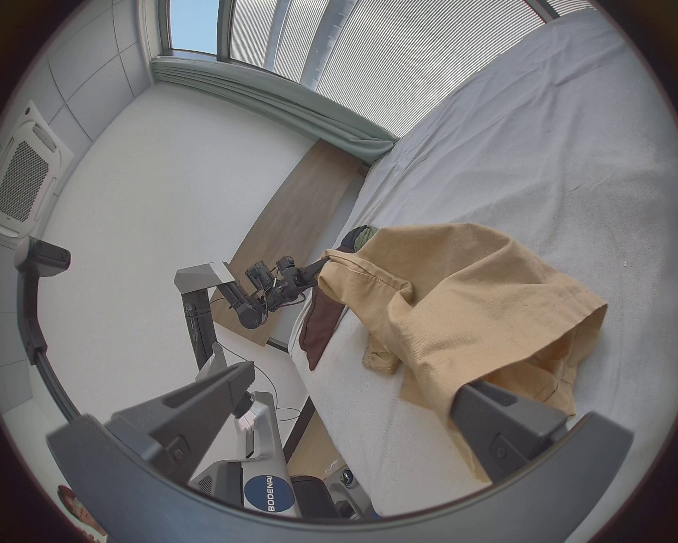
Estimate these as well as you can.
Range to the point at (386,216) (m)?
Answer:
About 0.597 meters from the camera.
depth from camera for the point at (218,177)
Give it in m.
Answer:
Roughly 1.019 meters.
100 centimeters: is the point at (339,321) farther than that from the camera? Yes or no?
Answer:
no
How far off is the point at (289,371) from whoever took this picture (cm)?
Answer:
It's roughly 101.3 centimeters from the lens.
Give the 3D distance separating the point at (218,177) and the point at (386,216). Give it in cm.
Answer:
I get 115.9 centimeters.
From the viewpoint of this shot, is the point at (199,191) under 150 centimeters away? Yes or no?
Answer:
yes
